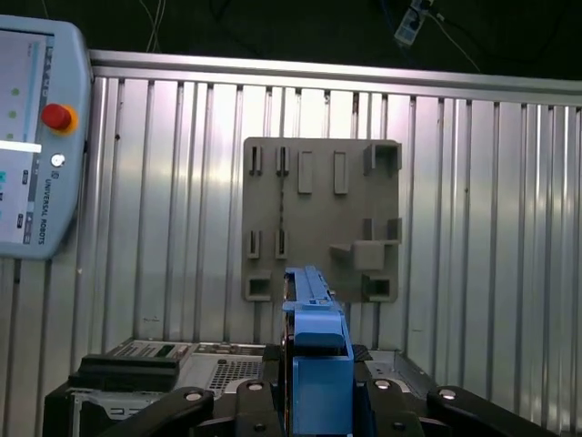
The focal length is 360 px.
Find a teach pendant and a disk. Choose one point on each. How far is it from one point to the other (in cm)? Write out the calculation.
Teach pendant: pixel (36, 137), depth ≈ 44.3 cm
Disk: pixel (314, 338), depth ≈ 12.5 cm
Offset across the image ≈ 35.3 cm
Depth offset = 44.3 − 12.5 = 31.8 cm
Distance = √(offset across the image² + depth offset²) = √(35.3² + 31.8²) = 47.5 cm
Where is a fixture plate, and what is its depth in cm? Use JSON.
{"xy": [323, 219], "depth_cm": 47.8}
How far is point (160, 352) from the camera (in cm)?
41.4
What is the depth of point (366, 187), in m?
0.48
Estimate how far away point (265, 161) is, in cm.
47.8
